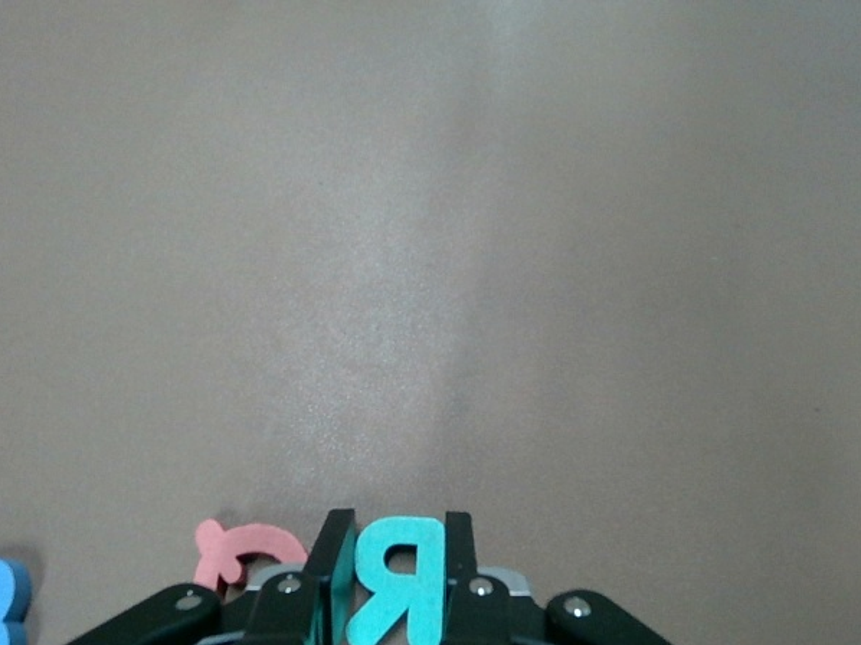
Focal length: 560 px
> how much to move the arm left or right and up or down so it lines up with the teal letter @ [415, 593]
0.2 inches right; 0.1 inches down
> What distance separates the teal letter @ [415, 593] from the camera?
~5.9 inches
